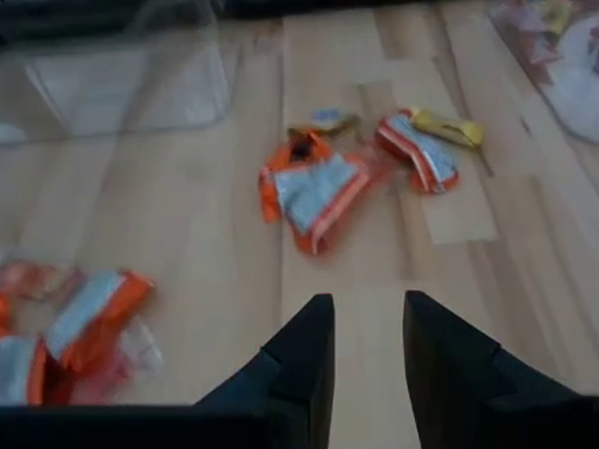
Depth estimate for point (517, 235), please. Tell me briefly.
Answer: Approximately 26.8 cm.
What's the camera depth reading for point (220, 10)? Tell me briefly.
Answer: Maybe 48.1 cm.
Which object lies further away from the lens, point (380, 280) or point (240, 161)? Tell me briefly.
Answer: Point (240, 161) is further away.
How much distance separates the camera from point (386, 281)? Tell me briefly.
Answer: It's about 25.9 cm away.
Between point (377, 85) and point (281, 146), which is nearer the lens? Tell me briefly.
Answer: Point (281, 146) is the nearer one.
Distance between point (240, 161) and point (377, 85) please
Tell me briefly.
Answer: Straight line: 13.9 cm.
